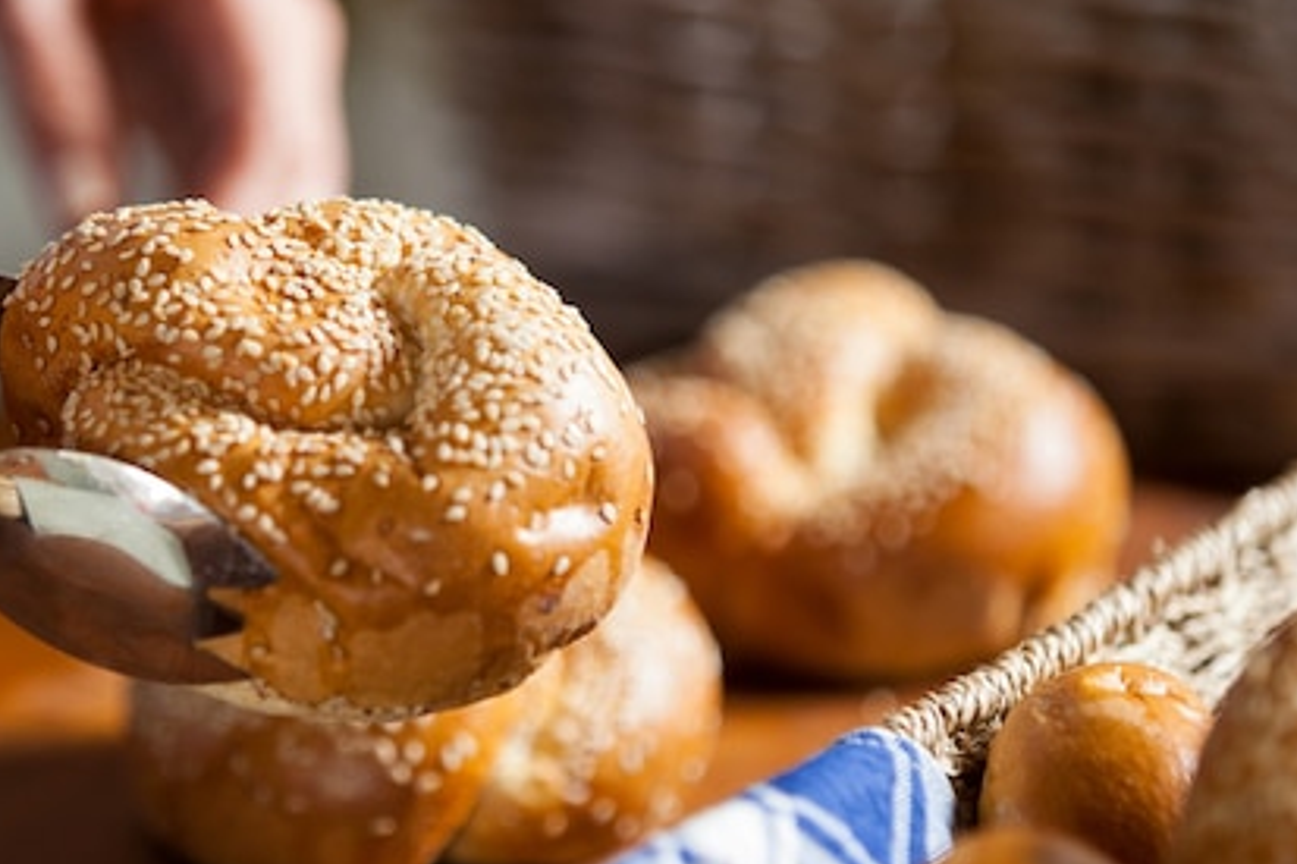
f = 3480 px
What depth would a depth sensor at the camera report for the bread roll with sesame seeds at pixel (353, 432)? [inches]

That's 20.9 in.

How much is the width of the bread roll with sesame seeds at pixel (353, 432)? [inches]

I'd estimate 3.9 in.

